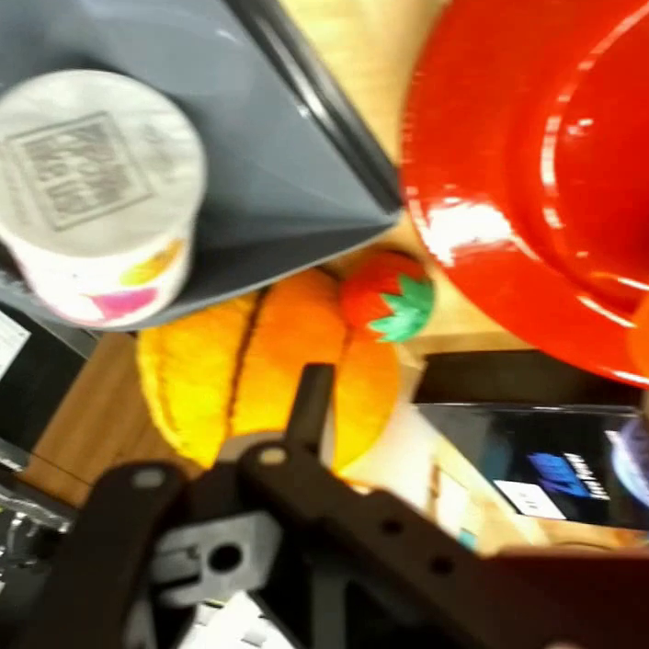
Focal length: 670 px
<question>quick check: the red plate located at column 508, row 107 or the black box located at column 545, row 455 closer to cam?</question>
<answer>red plate</answer>
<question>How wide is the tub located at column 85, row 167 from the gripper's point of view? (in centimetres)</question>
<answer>8.5</answer>
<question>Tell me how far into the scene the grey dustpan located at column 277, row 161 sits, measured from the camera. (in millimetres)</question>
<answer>289</answer>
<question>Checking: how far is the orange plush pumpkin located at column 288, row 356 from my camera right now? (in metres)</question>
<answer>0.314</answer>
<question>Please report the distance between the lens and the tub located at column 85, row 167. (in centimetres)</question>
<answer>24.6</answer>
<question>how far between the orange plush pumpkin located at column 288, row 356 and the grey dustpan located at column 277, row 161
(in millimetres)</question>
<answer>88</answer>
